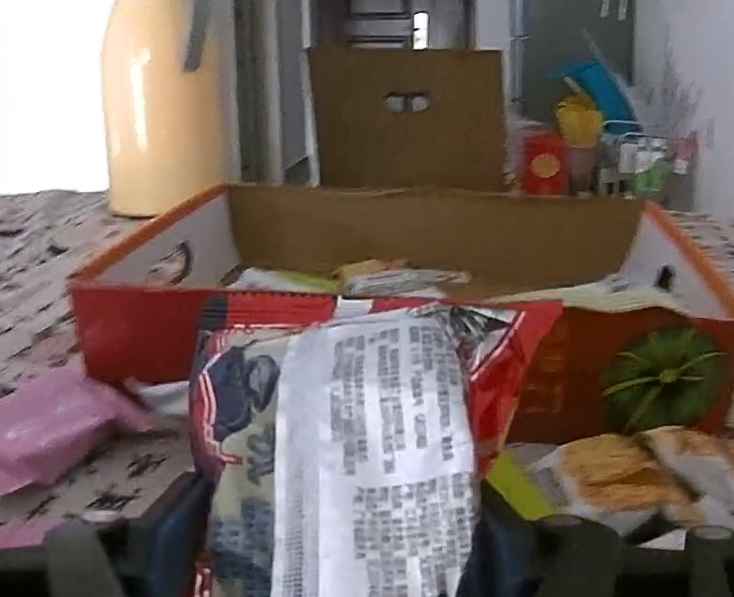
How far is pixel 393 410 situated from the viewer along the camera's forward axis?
0.122 metres

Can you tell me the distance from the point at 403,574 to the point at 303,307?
0.214 feet

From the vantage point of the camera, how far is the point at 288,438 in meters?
0.122

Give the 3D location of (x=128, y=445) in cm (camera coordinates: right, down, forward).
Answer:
(-11.3, 6.9, 31.2)

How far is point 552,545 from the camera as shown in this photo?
0.090 meters

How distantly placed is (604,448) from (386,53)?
1182mm

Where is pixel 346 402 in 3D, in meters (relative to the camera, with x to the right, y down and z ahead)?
(-0.004, 0.019, 0.124)

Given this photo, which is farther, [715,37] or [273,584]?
[715,37]

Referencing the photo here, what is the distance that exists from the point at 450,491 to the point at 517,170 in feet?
6.705

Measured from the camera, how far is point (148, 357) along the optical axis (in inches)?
13.04

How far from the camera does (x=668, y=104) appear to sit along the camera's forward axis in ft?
7.579

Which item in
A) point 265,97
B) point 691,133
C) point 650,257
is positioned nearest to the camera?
point 650,257

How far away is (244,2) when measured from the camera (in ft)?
12.186

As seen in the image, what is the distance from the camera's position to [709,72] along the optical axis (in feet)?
6.055

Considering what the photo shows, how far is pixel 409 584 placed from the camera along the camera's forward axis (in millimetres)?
103

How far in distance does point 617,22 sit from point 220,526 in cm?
324.2

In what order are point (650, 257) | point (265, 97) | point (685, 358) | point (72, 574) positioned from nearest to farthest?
point (72, 574) → point (685, 358) → point (650, 257) → point (265, 97)

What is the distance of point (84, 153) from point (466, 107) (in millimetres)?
2236

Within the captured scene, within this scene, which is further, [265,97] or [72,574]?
[265,97]

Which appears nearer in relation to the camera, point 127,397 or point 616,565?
point 616,565

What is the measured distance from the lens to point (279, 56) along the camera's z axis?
408.3 centimetres

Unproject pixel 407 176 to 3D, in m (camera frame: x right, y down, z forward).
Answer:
(0.079, -0.235, 1.338)

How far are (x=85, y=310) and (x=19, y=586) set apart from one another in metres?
0.269
